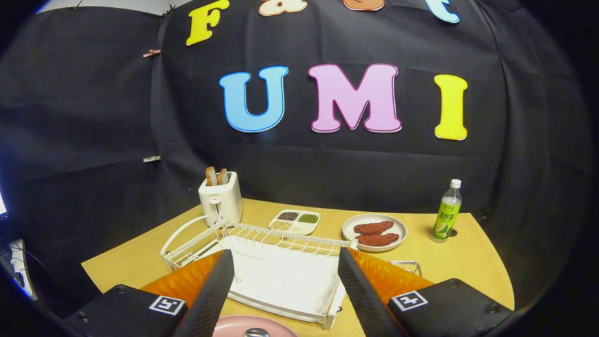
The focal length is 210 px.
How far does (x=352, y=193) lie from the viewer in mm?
835

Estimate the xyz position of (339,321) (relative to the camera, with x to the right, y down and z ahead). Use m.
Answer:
(0.079, 0.321, 0.287)

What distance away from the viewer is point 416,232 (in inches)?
22.72

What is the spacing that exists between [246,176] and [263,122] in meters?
0.281

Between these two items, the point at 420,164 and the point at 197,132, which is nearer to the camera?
the point at 420,164

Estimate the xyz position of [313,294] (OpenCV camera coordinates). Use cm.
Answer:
(3.2, 29.6, 36.6)

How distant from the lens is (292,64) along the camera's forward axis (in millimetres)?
758

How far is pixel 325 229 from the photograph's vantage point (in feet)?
2.128

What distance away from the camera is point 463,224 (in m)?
0.557

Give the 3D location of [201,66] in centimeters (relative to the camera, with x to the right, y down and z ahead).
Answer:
(-46.4, -56.4, 84.0)

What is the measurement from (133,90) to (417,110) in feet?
4.259

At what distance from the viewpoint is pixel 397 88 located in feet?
2.287

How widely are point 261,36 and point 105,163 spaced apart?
95.1 centimetres

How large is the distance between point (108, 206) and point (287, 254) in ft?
2.740

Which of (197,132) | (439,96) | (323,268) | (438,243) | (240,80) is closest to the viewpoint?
(323,268)

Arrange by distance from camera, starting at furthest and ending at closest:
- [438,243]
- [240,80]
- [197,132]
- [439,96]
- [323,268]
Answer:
[197,132] → [240,80] → [439,96] → [438,243] → [323,268]

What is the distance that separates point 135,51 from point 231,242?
47.35 inches

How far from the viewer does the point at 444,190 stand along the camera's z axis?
2.447 feet

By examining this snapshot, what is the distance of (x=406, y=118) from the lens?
2.354ft

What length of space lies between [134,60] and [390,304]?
4.371 ft

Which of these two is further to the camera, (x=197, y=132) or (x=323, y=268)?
(x=197, y=132)

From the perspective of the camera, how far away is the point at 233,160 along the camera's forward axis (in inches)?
36.03
